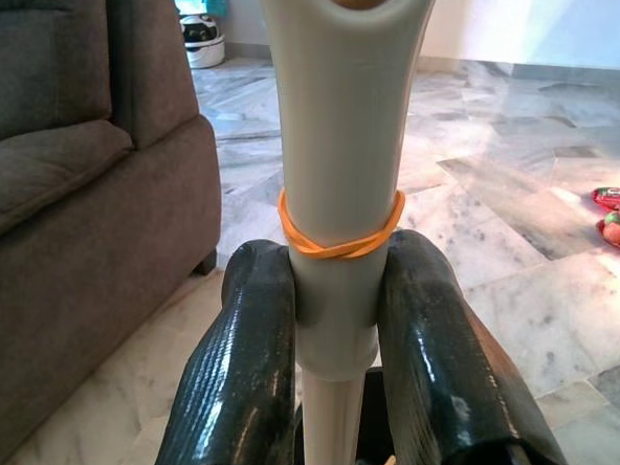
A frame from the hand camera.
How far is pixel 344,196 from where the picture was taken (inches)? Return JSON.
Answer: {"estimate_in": 2.8}
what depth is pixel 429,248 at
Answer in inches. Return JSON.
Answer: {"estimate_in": 3.8}
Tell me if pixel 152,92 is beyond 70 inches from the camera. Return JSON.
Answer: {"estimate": false}
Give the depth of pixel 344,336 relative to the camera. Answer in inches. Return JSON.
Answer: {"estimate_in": 3.7}
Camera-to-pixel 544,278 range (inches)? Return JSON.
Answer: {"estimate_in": 44.5}
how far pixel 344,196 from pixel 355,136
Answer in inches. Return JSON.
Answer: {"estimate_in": 0.4}
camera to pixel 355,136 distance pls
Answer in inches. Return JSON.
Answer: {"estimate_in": 2.6}
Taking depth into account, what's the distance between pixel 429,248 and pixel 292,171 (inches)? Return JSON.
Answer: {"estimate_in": 1.6}
